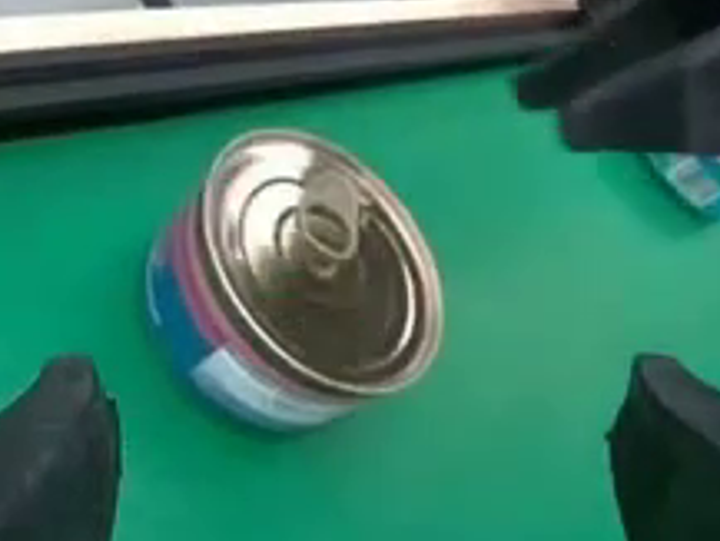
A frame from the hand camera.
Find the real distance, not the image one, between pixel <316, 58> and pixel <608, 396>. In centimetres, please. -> 18.3 cm
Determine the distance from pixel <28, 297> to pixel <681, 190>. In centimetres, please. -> 38.8 cm
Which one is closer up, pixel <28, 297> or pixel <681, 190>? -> Pixel <28, 297>
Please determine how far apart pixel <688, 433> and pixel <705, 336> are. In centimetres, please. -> 46.3 cm
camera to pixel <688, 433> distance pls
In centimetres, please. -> 9.1 cm
